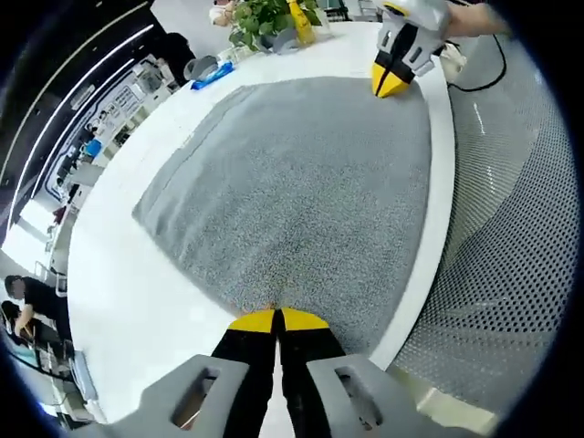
Camera-to-white table at pixel (128, 292) range?
=> It's 17.7 cm away.
Tell me if the point at (236, 67) is beyond 40 cm from the camera.
=> yes
Give the depth of the grey towel at pixel (301, 182) relative to the camera.
=> About 16.4 cm from the camera.
Please report the distance between the lens and the point at (357, 159).
=> It's roughly 15.8 cm from the lens.
